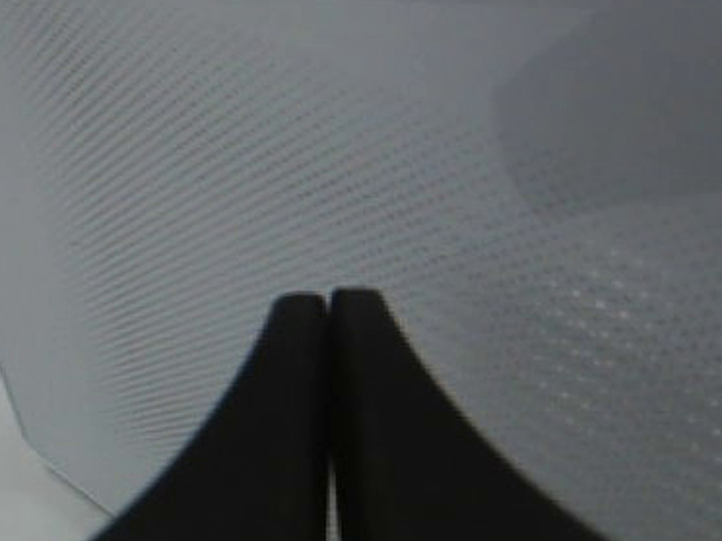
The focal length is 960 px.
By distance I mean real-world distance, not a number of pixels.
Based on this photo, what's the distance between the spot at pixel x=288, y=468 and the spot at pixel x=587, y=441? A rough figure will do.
Approx. 8 cm.
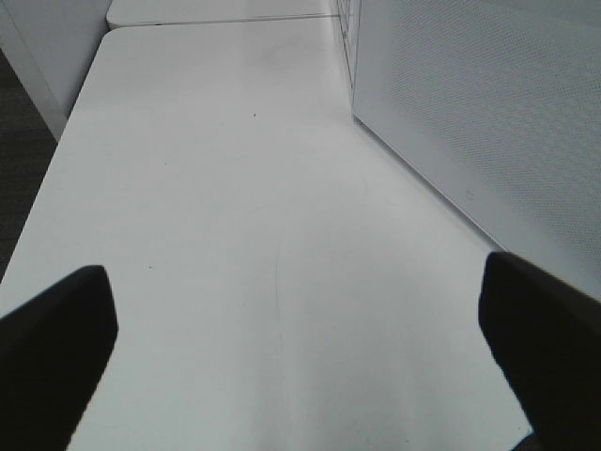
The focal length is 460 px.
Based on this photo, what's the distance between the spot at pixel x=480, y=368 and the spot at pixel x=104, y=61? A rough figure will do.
Approx. 59 cm.
